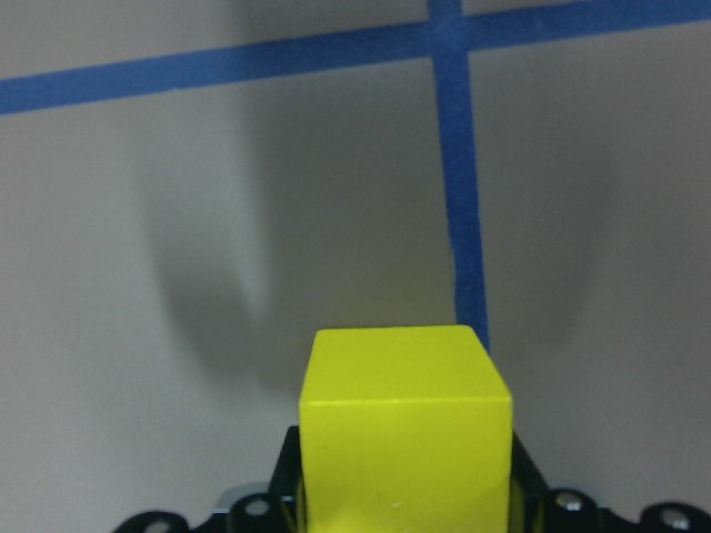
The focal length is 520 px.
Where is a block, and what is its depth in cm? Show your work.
Position in the image: (406, 405)
Opposite edges: (301, 429), (511, 429)
Span in pixels = 511 - 301 = 210 px
Physical span ≈ 5.1 cm
Depth = focal length * physical span / span in pixels = 520 * 5.1 / 210 = 12.6 cm
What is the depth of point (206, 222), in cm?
16.1
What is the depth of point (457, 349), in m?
0.149
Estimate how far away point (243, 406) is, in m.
0.174
